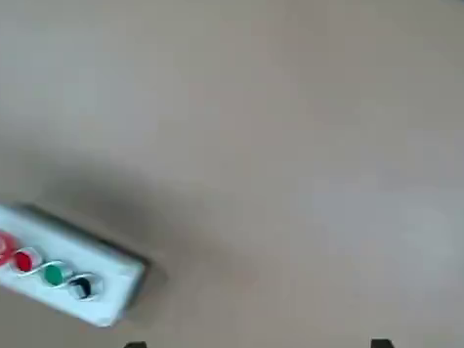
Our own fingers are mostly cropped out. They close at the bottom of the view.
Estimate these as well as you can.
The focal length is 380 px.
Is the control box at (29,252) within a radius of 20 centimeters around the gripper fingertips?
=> No.
